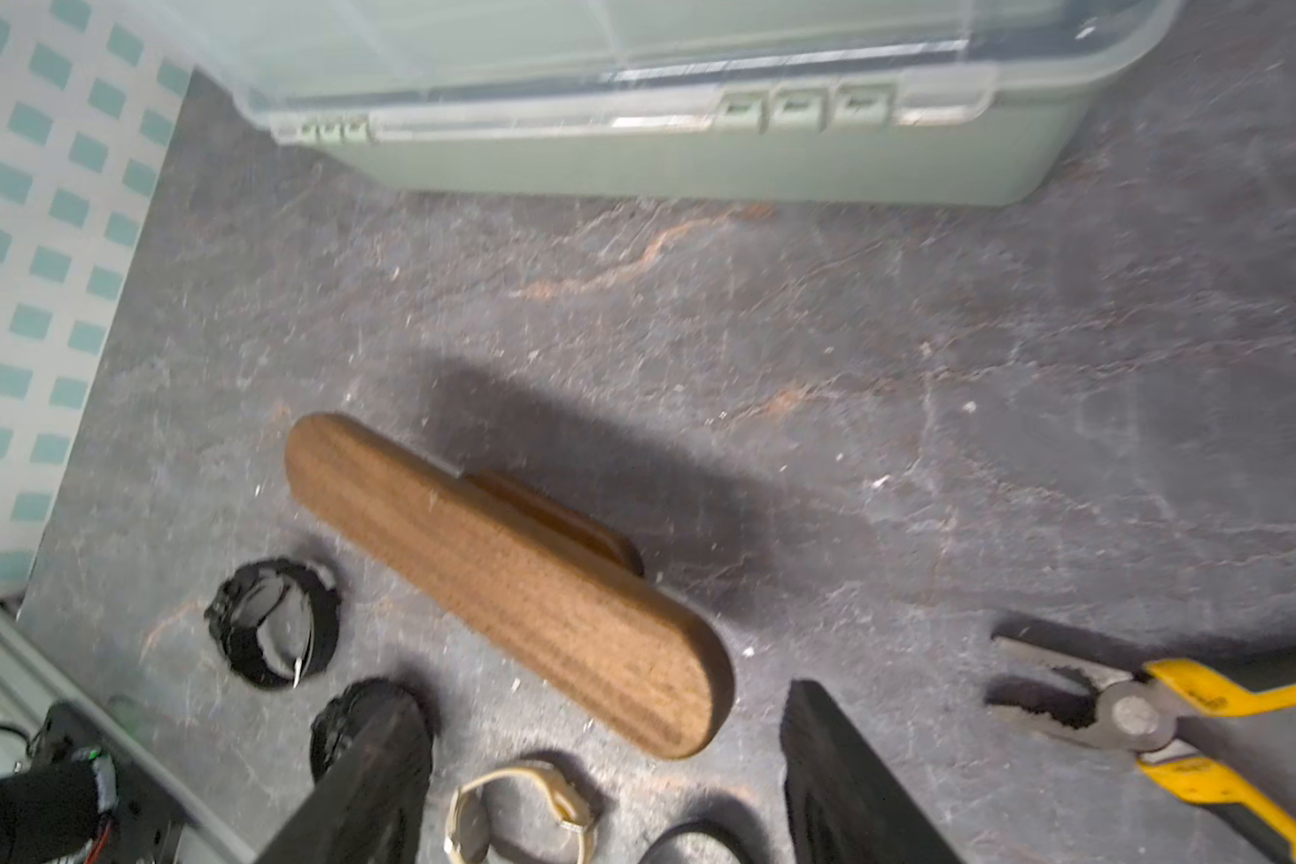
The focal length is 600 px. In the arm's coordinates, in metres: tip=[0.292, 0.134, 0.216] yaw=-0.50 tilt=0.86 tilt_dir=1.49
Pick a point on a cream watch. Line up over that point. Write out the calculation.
Cream watch: at (468, 817)
Going straight down, the gripper lands at: (790, 656)
Offset right in the picture ≈ -0.169 m
Offset up in the picture ≈ -0.080 m
Picture right, in the arm's axes = (cos(yaw), sin(yaw)) = (cos(-0.50), sin(-0.50)) = (0.878, -0.479)
Picture up, in the arm's axes = (-sin(yaw), cos(yaw)) = (0.479, 0.878)
Move = offset right · picture right + offset up · picture up = -0.169 · (0.878, -0.479) + (-0.080) · (0.479, 0.878) = (-0.187, 0.011) m
Goal = tip + move = (0.292, 0.134) + (-0.187, 0.011) = (0.105, 0.145) m
Distance to move = √((-0.187)² + 0.011²) = 0.187 m
Lined up before the move (within 0.02 m)? 0.187 ≥ 0.02, so no
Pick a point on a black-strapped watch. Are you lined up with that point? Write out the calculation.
Black-strapped watch: at (267, 581)
Going straight down, the gripper lands at: (790, 656)
Offset right in the picture ≈ -0.330 m
Offset up in the picture ≈ 0.033 m
Picture right, in the arm's axes = (cos(yaw), sin(yaw)) = (cos(-0.50), sin(-0.50)) = (0.878, -0.479)
Picture up, in the arm's axes = (-sin(yaw), cos(yaw)) = (0.479, 0.878)
Move = offset right · picture right + offset up · picture up = -0.330 · (0.878, -0.479) + 0.033 · (0.479, 0.878) = (-0.274, 0.187) m
Goal = tip + move = (0.292, 0.134) + (-0.274, 0.187) = (0.018, 0.321) m
Distance to move = √((-0.274)² + 0.187²) = 0.332 m
Lined up (within 0.02 m)? 0.332 ≥ 0.02, so no
